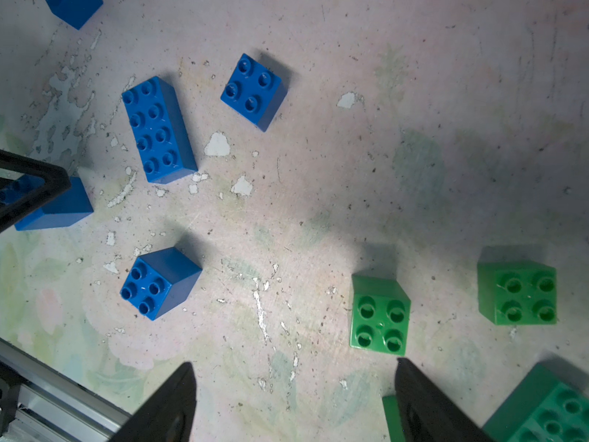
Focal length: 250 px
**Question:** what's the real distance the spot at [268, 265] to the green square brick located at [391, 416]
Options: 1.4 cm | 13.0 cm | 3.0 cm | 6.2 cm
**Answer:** 13.0 cm

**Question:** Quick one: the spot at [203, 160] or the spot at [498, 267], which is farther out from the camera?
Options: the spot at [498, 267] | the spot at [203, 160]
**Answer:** the spot at [203, 160]

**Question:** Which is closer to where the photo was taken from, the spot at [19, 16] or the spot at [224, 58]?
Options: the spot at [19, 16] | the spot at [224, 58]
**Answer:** the spot at [224, 58]

